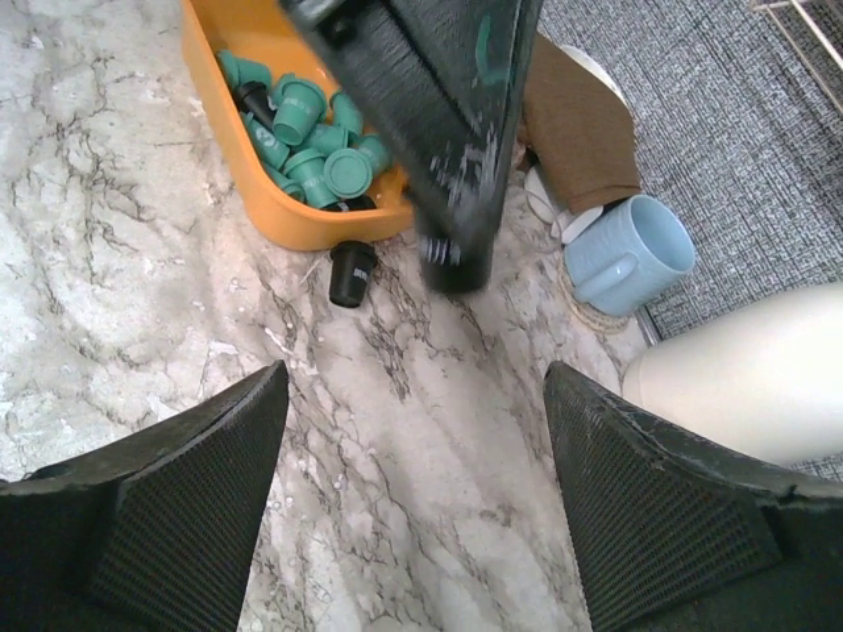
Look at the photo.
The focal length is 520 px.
**Question:** If the gripper's fingertips can travel only 0.8 m, is the orange basket at column 253, row 29 within reach? Return JSON.
**Answer:** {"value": true}

**Question:** Left or right: in which direction does the blue mug need to move to be horizontally centred, with the camera kept still? Return JSON.
**Answer:** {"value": "left"}

**Question:** Assess: does a 0.7 m forward motion of the gripper take the fingertips past the blue mug? Return JSON.
**Answer:** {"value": true}

**Question:** Vertically in the image, from the blue mug to the orange basket at column 253, row 29: up or down? Return JSON.
**Answer:** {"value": "up"}

